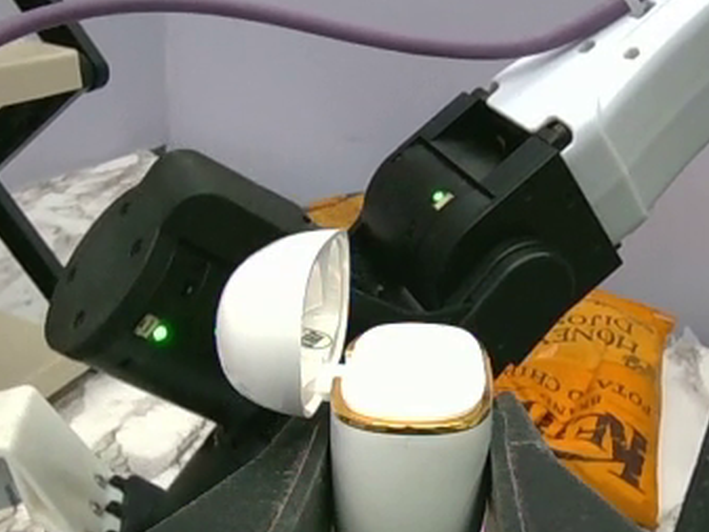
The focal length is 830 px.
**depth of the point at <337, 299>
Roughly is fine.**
0.14 metres

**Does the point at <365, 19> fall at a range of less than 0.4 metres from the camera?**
no

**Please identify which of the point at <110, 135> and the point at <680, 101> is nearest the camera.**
the point at <680, 101>

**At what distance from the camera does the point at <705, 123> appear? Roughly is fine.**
0.27 metres

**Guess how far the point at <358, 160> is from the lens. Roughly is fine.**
0.94 metres

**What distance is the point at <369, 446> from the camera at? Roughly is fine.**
0.11 metres

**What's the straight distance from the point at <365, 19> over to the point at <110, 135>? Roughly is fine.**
0.33 metres

